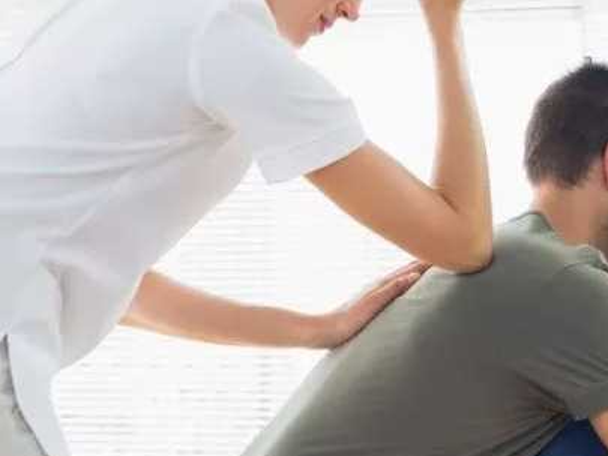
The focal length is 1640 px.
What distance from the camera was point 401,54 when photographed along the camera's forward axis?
15.3 ft

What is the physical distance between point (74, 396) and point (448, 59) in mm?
3343

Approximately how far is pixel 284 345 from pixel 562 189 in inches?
15.0

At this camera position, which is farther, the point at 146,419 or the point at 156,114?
the point at 146,419

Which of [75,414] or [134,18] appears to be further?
[75,414]

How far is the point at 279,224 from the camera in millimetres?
4728

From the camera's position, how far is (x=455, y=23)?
5.74 feet

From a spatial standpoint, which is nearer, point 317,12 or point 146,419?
point 317,12

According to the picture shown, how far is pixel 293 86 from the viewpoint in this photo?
1.50m

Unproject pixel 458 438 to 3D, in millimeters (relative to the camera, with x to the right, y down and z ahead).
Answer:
(161, 220, 1714)

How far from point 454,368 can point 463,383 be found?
18 millimetres

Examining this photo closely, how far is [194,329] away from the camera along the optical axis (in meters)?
2.01

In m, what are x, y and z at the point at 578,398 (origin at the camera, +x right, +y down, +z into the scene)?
(0.28, 0.17, 1.67)

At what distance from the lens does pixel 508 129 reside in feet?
14.8

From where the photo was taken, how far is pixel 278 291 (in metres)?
4.71

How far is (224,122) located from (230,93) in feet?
0.14

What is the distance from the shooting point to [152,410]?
4.81m

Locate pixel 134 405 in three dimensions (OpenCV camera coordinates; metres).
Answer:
(-0.49, 0.51, 4.83)

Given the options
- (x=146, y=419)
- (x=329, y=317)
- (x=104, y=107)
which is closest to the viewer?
(x=104, y=107)

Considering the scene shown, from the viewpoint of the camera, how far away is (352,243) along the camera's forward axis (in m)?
4.68

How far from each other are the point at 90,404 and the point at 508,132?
146 centimetres

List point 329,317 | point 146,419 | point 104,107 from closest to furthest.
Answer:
1. point 104,107
2. point 329,317
3. point 146,419

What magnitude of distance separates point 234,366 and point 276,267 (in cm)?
31
